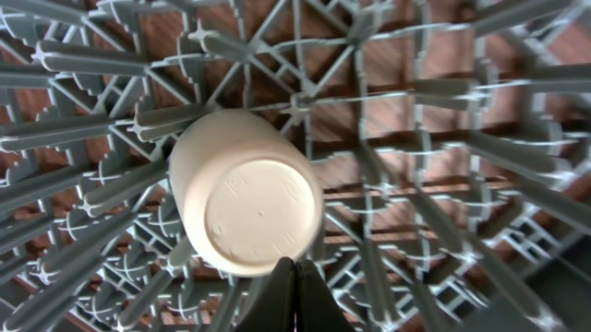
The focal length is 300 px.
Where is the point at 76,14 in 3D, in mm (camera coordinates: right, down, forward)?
(-145, -100, 195)

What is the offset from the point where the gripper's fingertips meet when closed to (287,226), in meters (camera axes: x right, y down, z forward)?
(-0.003, -0.010, 0.026)

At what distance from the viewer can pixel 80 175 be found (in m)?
0.229

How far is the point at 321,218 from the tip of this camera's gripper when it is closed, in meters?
0.035

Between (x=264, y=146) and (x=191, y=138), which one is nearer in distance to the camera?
(x=264, y=146)

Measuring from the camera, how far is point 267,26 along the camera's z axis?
19.3 cm

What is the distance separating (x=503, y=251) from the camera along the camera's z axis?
22.6 centimetres

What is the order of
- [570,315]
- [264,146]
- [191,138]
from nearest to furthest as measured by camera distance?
[264,146], [191,138], [570,315]

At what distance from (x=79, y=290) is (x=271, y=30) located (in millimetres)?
268

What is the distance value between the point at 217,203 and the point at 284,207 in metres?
0.026

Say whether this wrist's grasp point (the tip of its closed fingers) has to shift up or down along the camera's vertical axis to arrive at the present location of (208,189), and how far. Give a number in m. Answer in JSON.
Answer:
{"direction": "up", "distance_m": 0.025}

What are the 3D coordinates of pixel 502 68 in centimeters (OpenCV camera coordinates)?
(13.9, -6.6, 20.0)

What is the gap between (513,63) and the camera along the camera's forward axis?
0.652ft

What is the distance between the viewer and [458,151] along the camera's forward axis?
0.213m

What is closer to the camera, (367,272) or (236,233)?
(236,233)

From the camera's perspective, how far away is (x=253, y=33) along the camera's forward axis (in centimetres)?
19.9

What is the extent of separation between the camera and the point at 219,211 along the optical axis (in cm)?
11.5

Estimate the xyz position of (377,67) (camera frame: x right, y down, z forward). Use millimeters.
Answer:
(56, -68, 207)

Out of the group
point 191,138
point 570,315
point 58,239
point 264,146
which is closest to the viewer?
point 264,146

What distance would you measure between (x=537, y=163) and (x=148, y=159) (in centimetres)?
24.4

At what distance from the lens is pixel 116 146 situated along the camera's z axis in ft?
0.731

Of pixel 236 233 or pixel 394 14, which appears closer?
pixel 236 233

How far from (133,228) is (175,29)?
15.7 centimetres

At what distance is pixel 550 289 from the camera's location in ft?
0.667

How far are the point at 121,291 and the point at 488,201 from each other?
29.6cm

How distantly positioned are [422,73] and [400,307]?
178mm

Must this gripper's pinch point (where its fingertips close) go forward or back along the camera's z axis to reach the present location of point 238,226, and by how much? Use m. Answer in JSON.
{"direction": "forward", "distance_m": 0.022}
